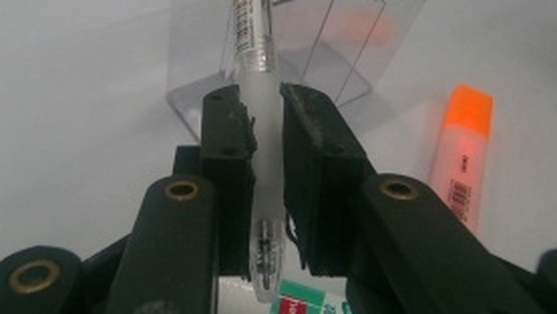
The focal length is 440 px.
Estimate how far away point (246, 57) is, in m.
0.11
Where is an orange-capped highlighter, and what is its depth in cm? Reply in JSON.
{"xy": [463, 137], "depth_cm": 24.7}
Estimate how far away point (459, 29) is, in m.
0.35
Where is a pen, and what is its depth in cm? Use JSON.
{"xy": [254, 65], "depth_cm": 11.0}
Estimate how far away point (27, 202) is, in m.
0.20
